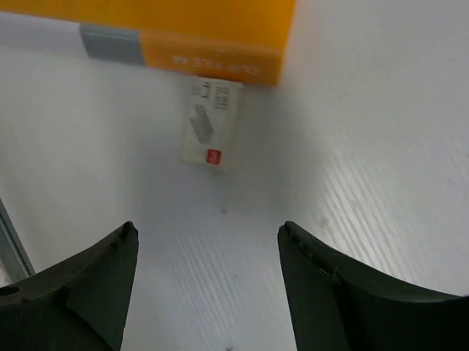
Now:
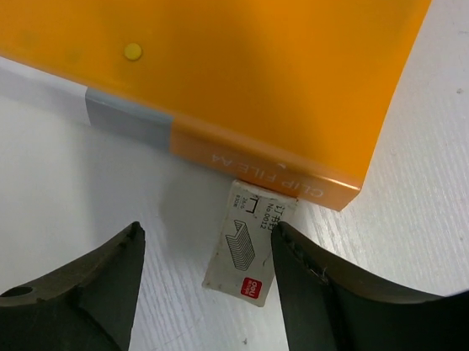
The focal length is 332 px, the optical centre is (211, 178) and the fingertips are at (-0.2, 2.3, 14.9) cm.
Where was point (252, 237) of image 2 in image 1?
[209, 116]
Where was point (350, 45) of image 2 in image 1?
out of view
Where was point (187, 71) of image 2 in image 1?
out of view
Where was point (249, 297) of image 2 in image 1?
[212, 164]
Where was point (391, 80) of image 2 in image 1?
out of view
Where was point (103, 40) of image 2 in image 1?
out of view
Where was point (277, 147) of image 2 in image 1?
[217, 39]
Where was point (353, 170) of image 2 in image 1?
[276, 42]
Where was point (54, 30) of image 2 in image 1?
out of view
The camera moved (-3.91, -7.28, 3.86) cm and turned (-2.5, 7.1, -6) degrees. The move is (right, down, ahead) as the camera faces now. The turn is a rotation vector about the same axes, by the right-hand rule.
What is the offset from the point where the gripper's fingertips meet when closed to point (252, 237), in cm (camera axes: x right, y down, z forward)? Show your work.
Same point in image 1: (209, 116)
Lens distortion: small
Without the rotation = (209, 116) rotated by (2.5, -7.1, 6) degrees = (175, 98)
Shift in y = 98 − 237 = -139 px
Pixels from centre = 98 − 178 = -80 px
Depth = (focal length × move down − pixels from centre × move ahead) / shift = (332 × (-7.28) − (-80) × 3.86) / (-139) = (-2416.96 − (-308.8)) / (-139) = -2108.16 / (-139) = 15.2 cm
Right of the camera = (x − centre x) × depth / focal length = (252 − 211) × 15.2 / 332 = 1.9 cm
Down from the camera = (y − centre y) × depth / focal length = (237 − 178) × 15.2 / 332 = 2.7 cm
From the fingertips = (right, down, depth) − fingertips = (1.9, 2.7, 15.2) − (-0.2, 2.3, 14.9) = (2.1, 0.4, 0.3) cm
If I closed now, would that point be between the fingertips? maybe
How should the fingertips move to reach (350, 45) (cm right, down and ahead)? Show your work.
Same point in image 1: out of view, so can't triangulate
Depth by eye ≈ 14.0 cm
Right of the camera = (x − centre x) × depth / focal length = (350 − 211) × 14.0 / 332 = 5.9 cm
Down from the camera = (y − centre y) × depth / focal length = (45 − 178) × 14.0 / 332 = -5.6 cm
From the fingertips = (right, down, depth) − fingertips = (5.9, -5.6, 14.0) − (-0.2, 2.3, 14.9) = (6.1, -7.9, -0.9) cm
If I closed now, would that point be between the fingertips? no
